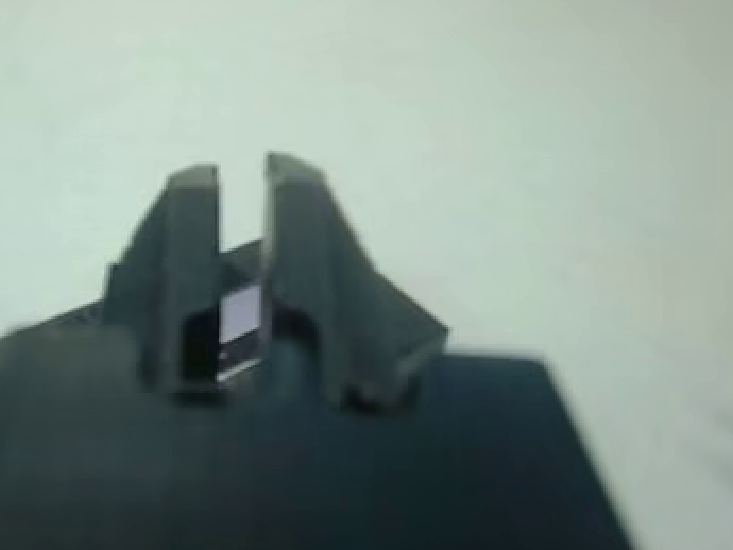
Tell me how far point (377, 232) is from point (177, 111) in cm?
12.0

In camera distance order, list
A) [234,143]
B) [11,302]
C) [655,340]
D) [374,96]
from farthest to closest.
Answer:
[374,96]
[234,143]
[655,340]
[11,302]

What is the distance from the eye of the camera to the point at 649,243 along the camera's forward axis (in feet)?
0.832

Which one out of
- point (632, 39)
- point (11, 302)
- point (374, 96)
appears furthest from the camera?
point (632, 39)

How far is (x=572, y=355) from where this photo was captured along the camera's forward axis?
0.201m

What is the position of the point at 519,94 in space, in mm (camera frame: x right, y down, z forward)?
(79, -95, 345)

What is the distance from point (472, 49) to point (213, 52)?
157 mm

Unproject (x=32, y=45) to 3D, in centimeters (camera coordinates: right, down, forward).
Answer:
(-18.4, -12.8, 31.4)

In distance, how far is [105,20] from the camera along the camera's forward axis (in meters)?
0.356

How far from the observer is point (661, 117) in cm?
34.5

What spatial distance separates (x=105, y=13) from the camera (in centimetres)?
36.3

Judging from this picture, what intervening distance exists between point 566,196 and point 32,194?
21.0 cm

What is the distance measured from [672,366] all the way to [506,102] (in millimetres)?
174

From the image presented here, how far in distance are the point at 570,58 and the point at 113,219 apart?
11.83 inches

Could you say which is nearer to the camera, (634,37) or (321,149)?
(321,149)

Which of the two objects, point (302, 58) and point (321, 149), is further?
point (302, 58)

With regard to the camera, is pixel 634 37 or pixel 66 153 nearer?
pixel 66 153

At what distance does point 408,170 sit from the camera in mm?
270

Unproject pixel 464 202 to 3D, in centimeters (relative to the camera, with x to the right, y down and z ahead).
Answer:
(3.8, -2.9, 25.7)

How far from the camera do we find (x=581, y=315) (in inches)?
8.50

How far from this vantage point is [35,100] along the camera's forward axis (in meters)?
0.268

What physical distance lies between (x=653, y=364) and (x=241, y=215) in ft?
0.445

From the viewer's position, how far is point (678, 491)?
0.171 metres
